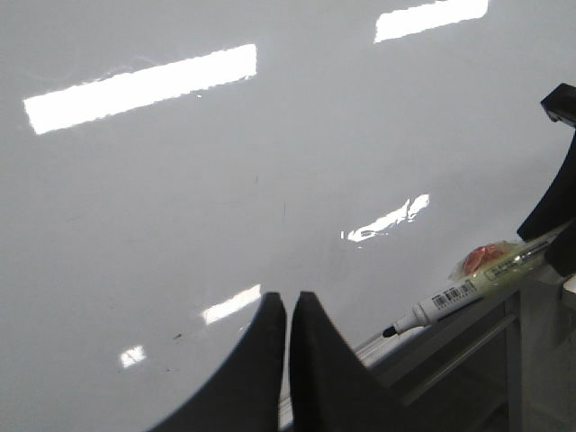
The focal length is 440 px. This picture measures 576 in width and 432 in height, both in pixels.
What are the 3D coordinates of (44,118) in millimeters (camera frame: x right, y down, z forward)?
(-179, -59, 329)

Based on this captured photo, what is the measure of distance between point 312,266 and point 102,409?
0.592 feet

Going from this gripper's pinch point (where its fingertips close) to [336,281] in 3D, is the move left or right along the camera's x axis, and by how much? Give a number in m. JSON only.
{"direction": "right", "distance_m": 0.041}

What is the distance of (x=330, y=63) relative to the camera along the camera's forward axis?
1.476 ft

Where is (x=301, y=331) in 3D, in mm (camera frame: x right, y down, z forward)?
(3, 28, 92)

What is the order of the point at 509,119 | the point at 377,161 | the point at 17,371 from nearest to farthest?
the point at 17,371 < the point at 377,161 < the point at 509,119

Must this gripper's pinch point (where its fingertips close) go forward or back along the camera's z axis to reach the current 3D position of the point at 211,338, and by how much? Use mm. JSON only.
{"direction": "forward", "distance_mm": 205}

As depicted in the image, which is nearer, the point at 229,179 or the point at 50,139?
the point at 50,139

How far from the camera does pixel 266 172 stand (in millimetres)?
384

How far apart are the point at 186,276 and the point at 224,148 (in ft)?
0.368

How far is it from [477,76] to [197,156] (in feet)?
1.173

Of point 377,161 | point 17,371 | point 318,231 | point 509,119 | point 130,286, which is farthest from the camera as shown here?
point 509,119

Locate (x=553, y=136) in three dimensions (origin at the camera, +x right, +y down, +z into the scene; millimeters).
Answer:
(325, -75, 548)

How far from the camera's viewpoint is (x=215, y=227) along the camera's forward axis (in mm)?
351

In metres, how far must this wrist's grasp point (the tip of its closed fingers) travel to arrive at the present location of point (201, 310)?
0.224

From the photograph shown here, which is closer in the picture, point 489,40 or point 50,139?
point 50,139

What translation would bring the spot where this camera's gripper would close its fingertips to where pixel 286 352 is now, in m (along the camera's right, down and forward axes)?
(-0.001, 0.045, 0.109)

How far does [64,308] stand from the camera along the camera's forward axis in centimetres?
29.3

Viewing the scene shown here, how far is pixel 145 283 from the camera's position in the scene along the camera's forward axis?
317 millimetres

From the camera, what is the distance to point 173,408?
296mm

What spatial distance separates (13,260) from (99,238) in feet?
0.174

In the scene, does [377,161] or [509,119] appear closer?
[377,161]

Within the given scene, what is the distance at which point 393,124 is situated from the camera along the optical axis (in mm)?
456

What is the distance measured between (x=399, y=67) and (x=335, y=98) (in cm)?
9.8

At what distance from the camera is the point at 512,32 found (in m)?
0.583

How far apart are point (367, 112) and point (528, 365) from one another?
0.422 metres

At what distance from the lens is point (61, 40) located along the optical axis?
13.96 inches
